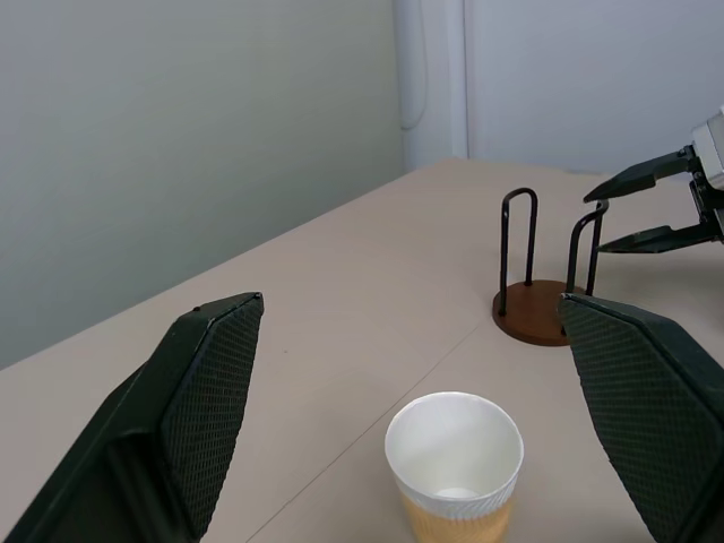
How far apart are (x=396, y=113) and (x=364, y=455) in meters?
0.906

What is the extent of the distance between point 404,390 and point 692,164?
286 millimetres

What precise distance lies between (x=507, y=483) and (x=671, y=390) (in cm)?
16.4

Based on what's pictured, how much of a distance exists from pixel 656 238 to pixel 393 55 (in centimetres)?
81.3

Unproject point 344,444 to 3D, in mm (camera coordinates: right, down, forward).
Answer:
(-14, 126, 328)

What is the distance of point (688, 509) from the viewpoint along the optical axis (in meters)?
0.064

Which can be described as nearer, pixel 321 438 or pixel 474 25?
pixel 321 438

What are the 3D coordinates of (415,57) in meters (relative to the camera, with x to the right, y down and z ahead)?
(0.120, -0.493, 0.995)

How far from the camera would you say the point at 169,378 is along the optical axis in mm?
65

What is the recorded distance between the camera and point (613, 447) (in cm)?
8.2

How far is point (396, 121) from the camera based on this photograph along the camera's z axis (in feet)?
3.488

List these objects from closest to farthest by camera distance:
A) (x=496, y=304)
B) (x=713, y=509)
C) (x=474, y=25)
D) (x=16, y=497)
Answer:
(x=713, y=509), (x=16, y=497), (x=496, y=304), (x=474, y=25)

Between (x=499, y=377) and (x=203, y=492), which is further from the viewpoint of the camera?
(x=499, y=377)

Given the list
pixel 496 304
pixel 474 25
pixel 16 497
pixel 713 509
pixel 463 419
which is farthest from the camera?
pixel 474 25

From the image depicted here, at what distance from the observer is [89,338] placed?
49.8 cm

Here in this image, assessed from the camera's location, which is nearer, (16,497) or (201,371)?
(201,371)

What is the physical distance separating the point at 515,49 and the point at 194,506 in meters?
0.982

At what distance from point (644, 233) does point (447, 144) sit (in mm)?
718

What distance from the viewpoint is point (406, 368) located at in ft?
1.279

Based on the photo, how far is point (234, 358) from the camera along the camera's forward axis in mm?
85

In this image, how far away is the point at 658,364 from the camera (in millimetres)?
69

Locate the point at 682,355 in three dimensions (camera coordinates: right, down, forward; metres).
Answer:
(0.050, 0.013, 0.068)

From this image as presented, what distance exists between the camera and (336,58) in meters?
0.897
